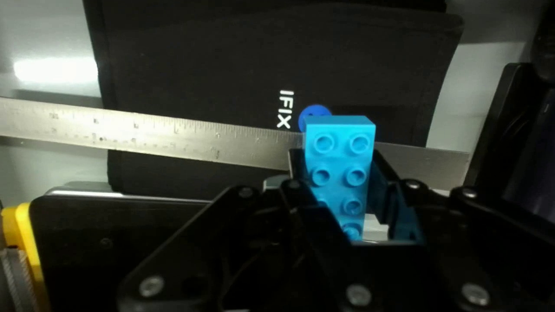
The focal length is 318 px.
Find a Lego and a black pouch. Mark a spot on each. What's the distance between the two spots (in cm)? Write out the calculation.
Lego: pixel (339, 161), depth ~ 15.4 cm
Black pouch: pixel (216, 65), depth ~ 20.0 cm
Offset in the image plane ~ 9.1 cm
Depth offset = 20.0 - 15.4 = 4.6 cm
Straight-line distance = sqrt(offset in the image plane**2 + depth offset**2) = sqrt(9.1**2 + 4.6**2) = 10.2 cm
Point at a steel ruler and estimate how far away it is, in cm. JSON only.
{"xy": [173, 136], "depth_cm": 19.5}
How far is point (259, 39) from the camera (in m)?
0.194
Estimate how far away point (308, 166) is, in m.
0.154
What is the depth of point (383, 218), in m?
0.145
